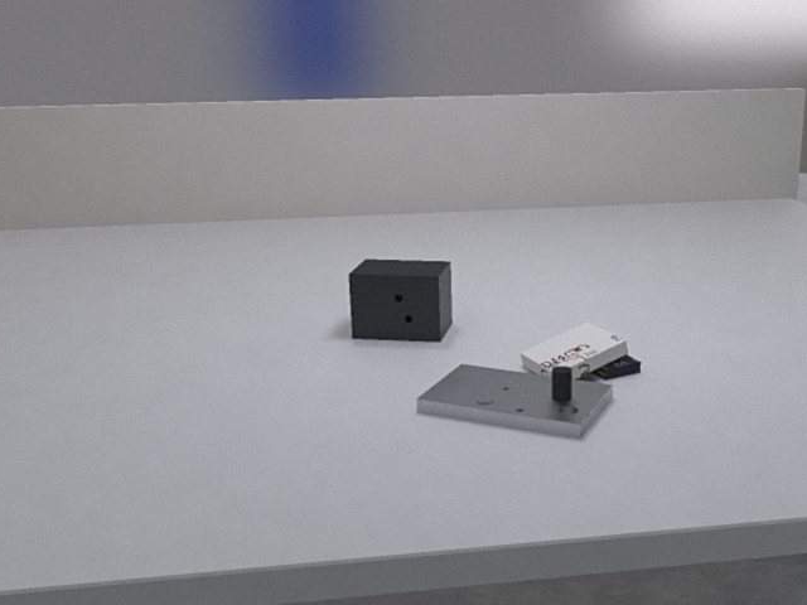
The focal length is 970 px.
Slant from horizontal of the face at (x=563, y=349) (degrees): 14°
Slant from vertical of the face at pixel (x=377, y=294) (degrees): 0°
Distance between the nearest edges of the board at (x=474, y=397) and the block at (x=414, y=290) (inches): 4.2 inches
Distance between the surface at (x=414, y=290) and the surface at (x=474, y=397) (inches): 8.4 inches
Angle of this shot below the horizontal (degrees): 17°
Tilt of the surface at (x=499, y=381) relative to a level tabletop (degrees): 0°
